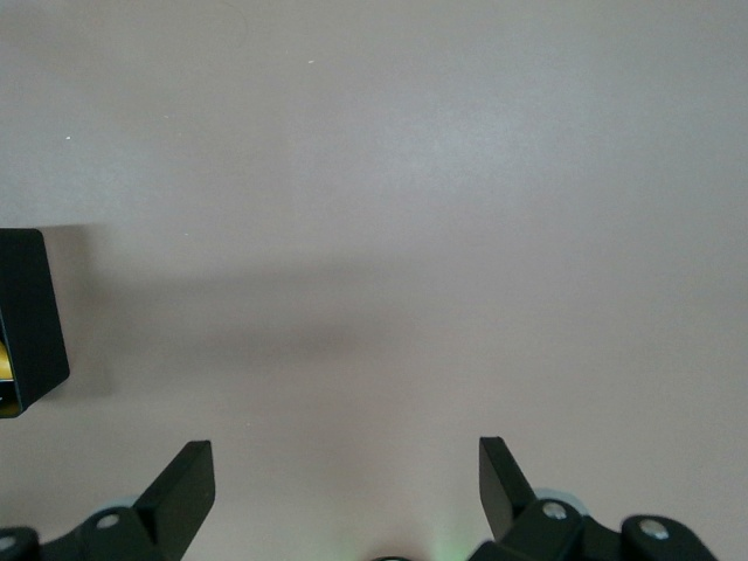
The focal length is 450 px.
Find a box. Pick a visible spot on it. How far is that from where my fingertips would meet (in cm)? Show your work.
Where the fingertips would meet: at (347, 447), depth: about 16.4 cm
Box: at (26, 316), depth: about 57.1 cm
Ahead = object depth - fingertip depth = 57.1 - 16.4 = 40.7 cm
Right of the fingertips: about -43.6 cm
Down from the fingertips: about -1.7 cm
Straight-line distance = sqrt(ahead^2 + right^2 + down^2) = sqrt(40.7^2 + (-43.6)^2 + (-1.7)^2) = 59.7 cm
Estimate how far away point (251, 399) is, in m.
0.669
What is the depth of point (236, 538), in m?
0.717
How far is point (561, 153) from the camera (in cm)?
58.4
